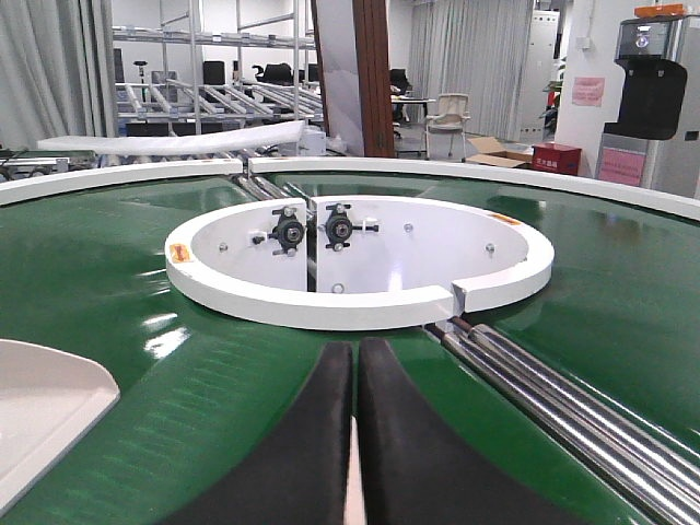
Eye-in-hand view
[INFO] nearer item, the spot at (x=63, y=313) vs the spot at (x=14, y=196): The spot at (x=63, y=313)
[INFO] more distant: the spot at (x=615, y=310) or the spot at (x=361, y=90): The spot at (x=361, y=90)
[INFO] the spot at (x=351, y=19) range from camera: 2.03m
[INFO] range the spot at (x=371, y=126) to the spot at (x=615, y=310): 1.53m
